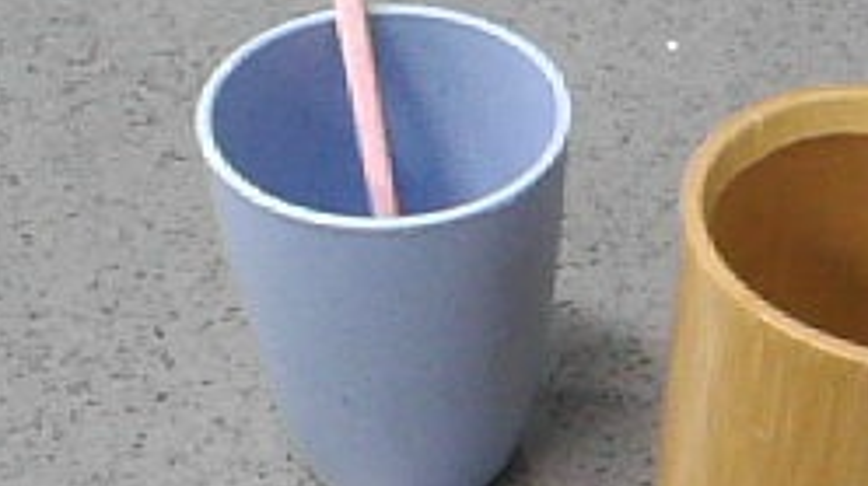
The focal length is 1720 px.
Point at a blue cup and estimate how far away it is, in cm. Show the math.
Location: (400, 326)
Edge pixels: (229, 260), (554, 260)
Size in pixels = 554 - 229 = 325 px
Physical size ≈ 6.9 cm
Depth = focal length · physical size / size in pixels = 1720 · 6.9 / 325 = 36.5 cm
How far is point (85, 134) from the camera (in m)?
0.523
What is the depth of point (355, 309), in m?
0.357
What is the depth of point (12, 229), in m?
0.490
